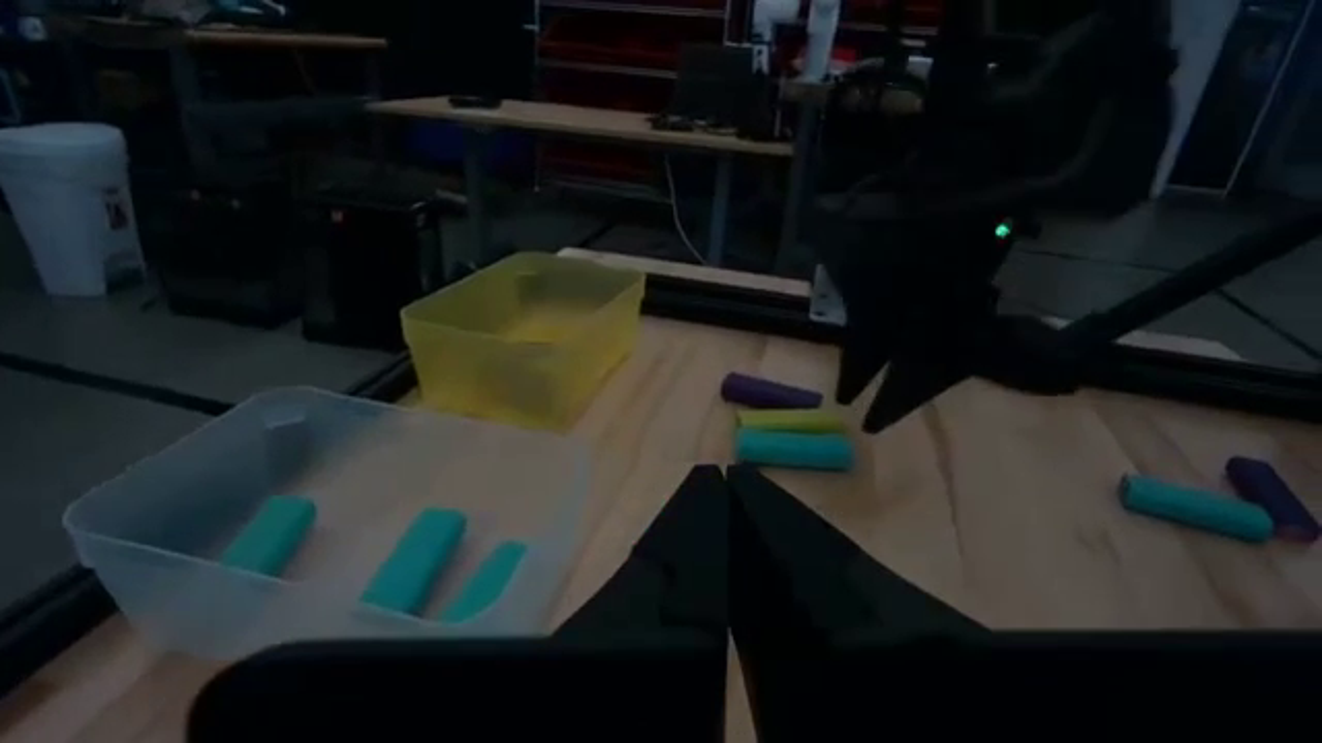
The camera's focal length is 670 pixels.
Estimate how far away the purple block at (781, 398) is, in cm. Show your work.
Physical size ≈ 7.4 cm
Opposite edges: (721, 384), (816, 407)
Size in pixels = √((816 − 721)² + (407 − 384)²) = 98 px
Depth = focal length × physical size ÷ size in pixels = 670 × 7.4 ÷ 98 = 50.6 cm
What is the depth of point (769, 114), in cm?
266.2
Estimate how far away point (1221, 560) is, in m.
0.398
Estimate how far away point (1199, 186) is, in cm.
472.8
